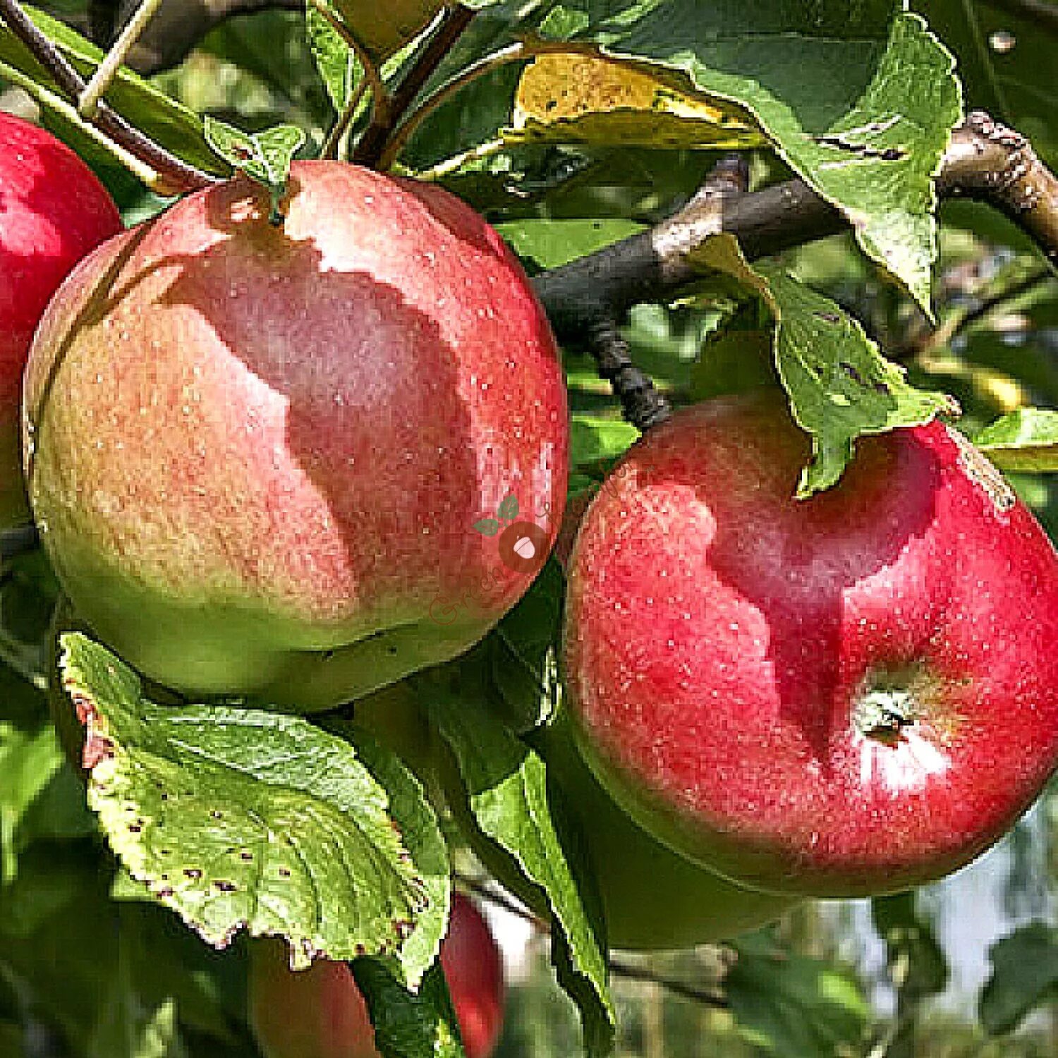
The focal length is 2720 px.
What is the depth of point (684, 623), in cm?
40.6
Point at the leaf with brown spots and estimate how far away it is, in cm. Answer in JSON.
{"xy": [262, 821], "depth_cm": 37.4}
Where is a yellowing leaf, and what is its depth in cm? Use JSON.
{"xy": [622, 106], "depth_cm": 41.3}
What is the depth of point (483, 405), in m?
0.385
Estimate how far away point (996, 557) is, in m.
0.413
